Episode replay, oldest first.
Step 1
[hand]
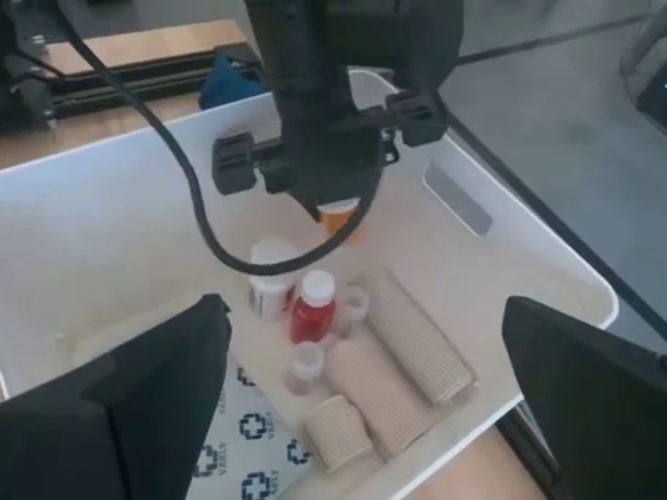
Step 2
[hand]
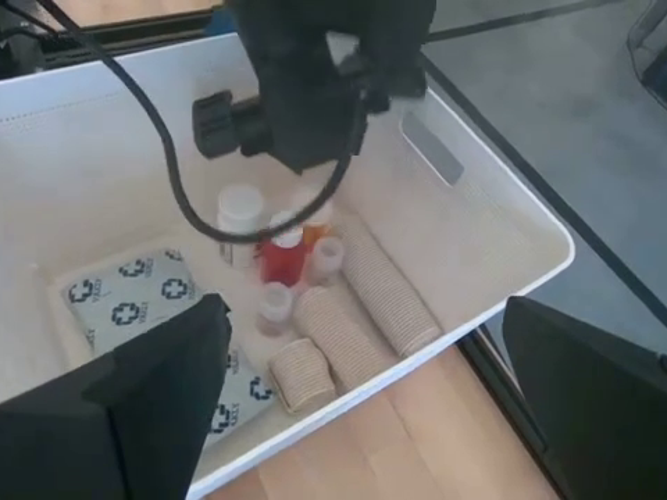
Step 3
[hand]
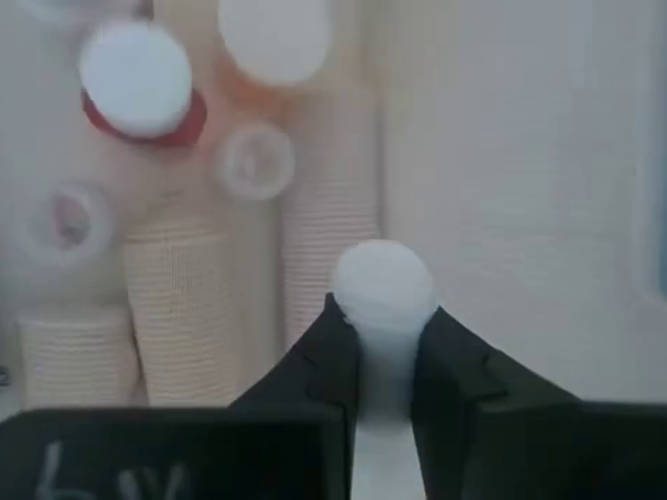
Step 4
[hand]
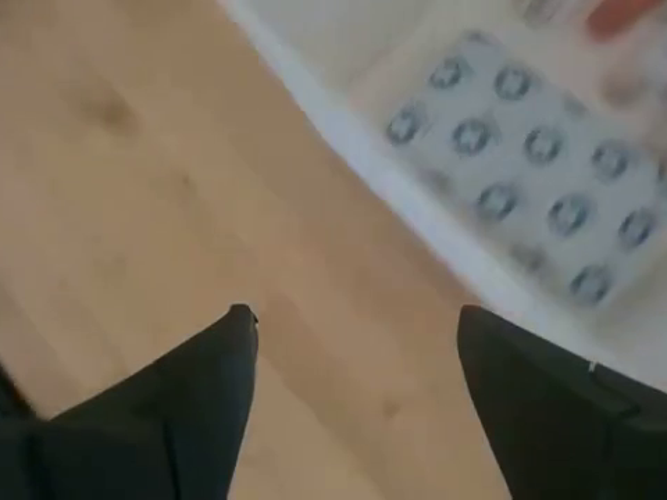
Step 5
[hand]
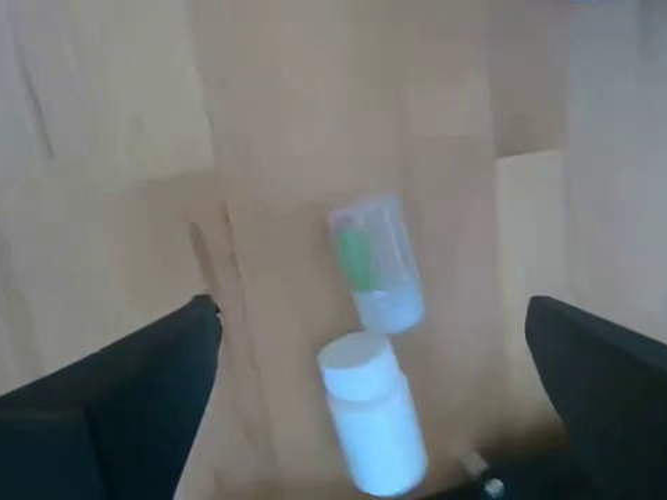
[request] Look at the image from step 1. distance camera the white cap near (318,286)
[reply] 42.5 cm
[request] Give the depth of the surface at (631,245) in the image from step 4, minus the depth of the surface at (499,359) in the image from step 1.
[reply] -11.8 cm
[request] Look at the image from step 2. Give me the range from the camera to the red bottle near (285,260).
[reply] 43.6 cm
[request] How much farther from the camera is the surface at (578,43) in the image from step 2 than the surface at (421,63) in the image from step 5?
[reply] 229.8 cm
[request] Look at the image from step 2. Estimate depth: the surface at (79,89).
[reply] 30.7 cm
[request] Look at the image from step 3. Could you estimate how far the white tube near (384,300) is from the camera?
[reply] 8.6 cm
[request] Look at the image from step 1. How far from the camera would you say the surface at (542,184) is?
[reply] 198.3 cm
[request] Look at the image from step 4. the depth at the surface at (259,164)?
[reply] 37.0 cm
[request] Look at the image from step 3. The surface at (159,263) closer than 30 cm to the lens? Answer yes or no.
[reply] Yes
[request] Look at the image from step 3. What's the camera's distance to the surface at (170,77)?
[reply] 16.2 cm
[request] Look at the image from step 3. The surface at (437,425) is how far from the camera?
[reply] 7.3 cm
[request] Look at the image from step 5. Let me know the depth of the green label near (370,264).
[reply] 21.8 cm
